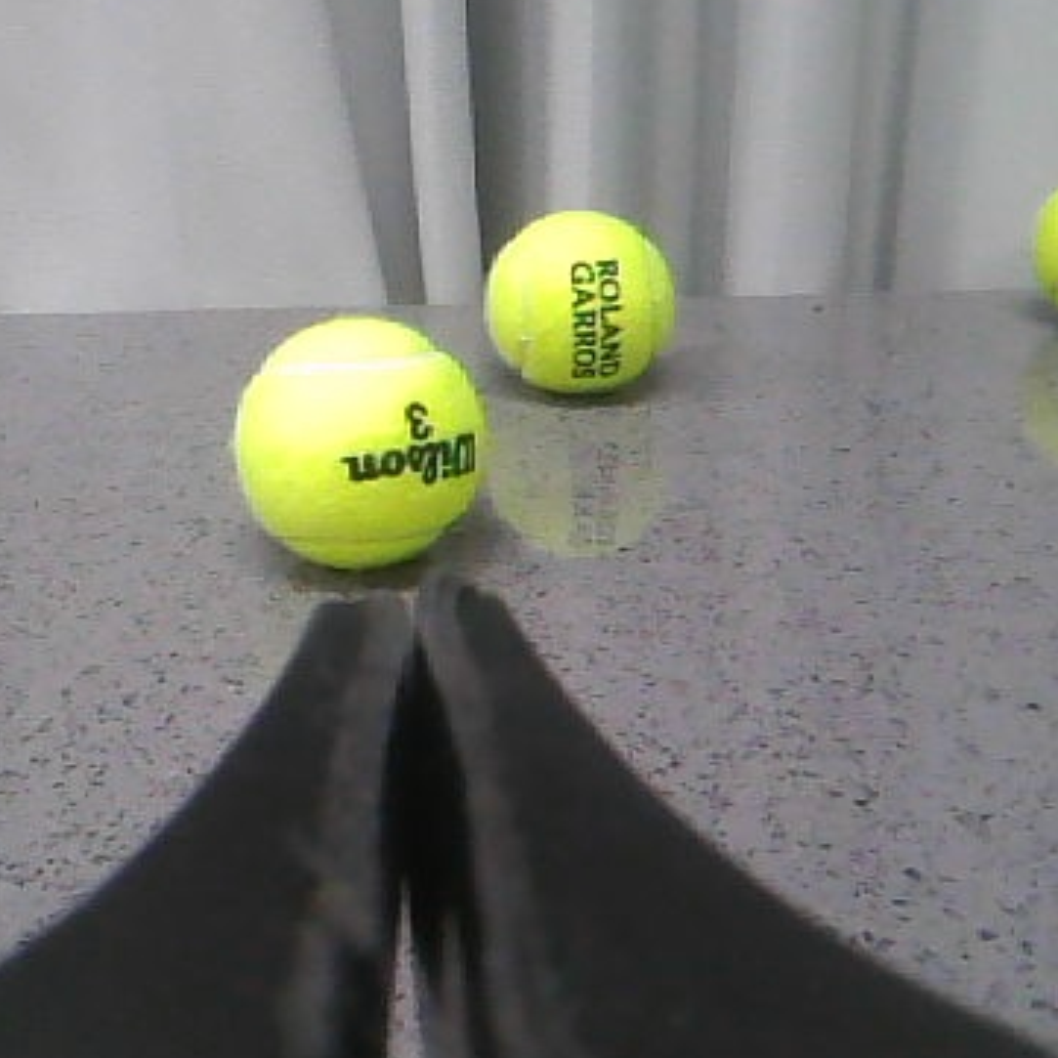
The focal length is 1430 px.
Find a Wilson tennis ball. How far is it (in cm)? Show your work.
Pixel: (361, 429)
Edges: (232, 442), (485, 442)
Apparent span = 485 − 232 = 253 px
Actual span ≈ 6.7 cm
Distance = focal length × actual span / apparent span = 1430 × 6.7 / 253 = 37.9 cm
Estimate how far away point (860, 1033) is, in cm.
6.0
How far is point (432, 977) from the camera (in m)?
0.097
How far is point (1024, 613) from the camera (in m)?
0.360
